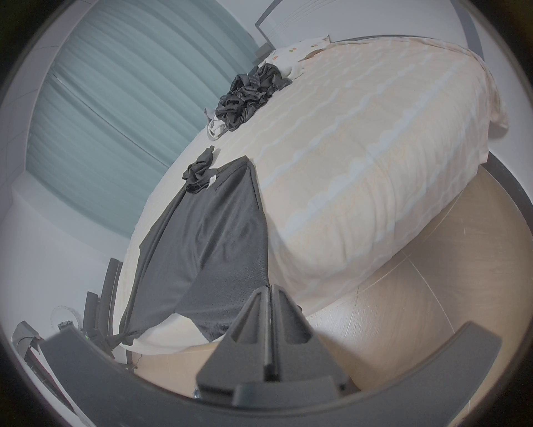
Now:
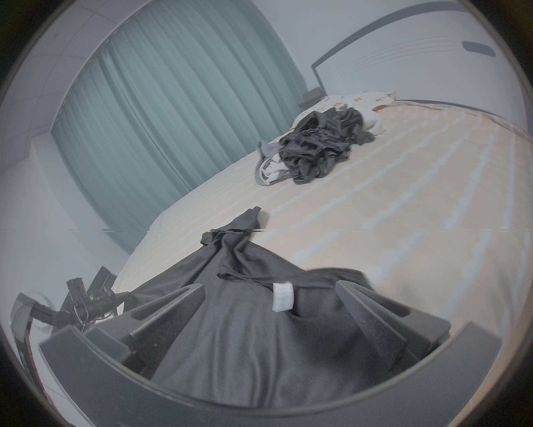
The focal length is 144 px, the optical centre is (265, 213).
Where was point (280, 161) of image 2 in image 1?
[218, 119]
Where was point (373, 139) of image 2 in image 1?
[290, 83]
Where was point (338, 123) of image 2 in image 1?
[257, 78]
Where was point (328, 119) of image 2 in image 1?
[249, 77]
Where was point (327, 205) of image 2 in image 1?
[240, 137]
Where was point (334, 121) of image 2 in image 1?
[254, 78]
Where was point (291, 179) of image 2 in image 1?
[228, 130]
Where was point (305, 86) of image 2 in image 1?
[255, 43]
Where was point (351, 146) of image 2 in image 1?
[273, 93]
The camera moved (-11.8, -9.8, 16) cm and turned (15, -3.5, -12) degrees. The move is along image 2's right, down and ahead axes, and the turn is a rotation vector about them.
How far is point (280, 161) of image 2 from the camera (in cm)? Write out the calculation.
In image 1: (218, 119)
Lens distortion: too large to triangulate
Depth by eye ~ 37.8 cm
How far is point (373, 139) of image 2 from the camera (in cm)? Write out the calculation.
In image 1: (290, 83)
Lens distortion: too large to triangulate
Depth by eye ~ 33.0 cm
